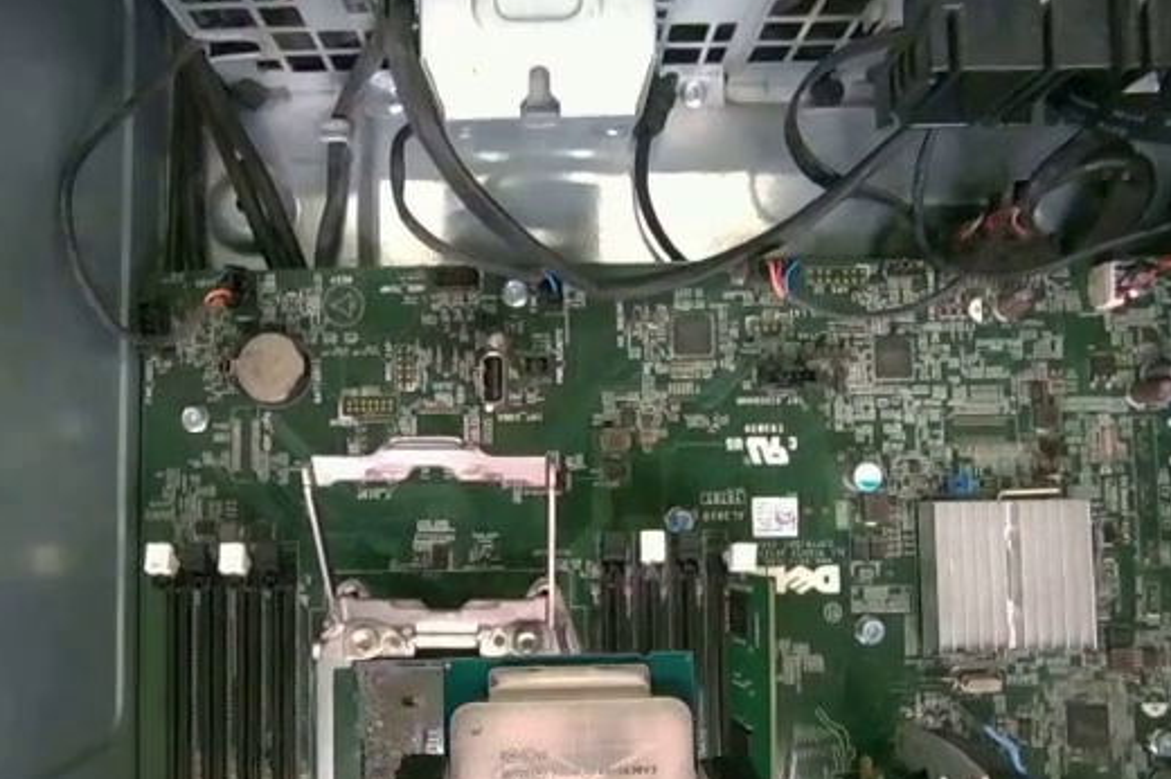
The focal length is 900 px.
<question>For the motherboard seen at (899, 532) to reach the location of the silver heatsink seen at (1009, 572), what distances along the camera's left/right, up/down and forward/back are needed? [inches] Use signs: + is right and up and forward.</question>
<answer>[1.0, -0.4, -0.4]</answer>
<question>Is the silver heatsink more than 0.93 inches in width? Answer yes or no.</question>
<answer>yes</answer>
